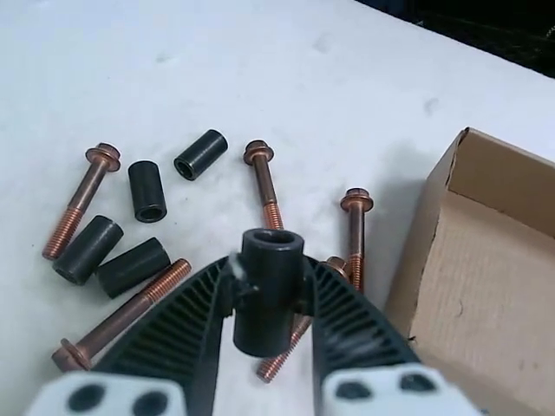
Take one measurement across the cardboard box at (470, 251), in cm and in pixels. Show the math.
Physical span: about 14.8 cm
Endpoints: (470, 129), (470, 395)
Span in the image = 395 - 129 = 266 px
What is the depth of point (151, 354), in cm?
8.8
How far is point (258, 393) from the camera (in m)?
0.192
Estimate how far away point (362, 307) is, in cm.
10.3
